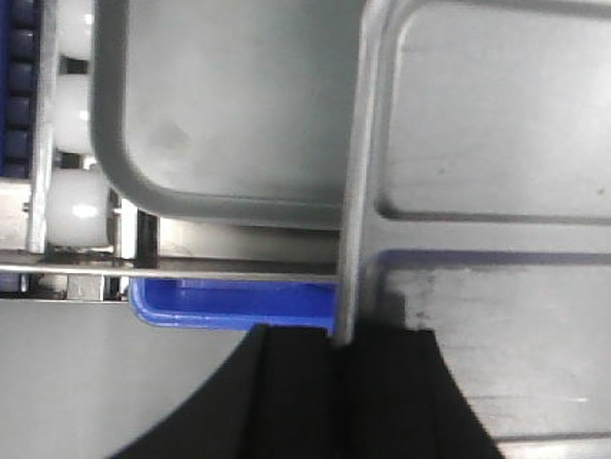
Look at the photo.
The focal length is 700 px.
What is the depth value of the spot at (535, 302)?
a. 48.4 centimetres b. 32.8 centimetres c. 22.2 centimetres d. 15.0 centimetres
d
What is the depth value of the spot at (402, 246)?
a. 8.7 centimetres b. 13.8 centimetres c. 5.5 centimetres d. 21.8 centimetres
b
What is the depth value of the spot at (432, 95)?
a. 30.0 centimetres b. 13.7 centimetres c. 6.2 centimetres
b
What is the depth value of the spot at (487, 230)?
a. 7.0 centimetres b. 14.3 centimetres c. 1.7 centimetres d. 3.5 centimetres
b
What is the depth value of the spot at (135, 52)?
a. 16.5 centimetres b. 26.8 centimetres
b
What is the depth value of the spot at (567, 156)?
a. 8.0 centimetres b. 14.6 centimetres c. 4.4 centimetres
b
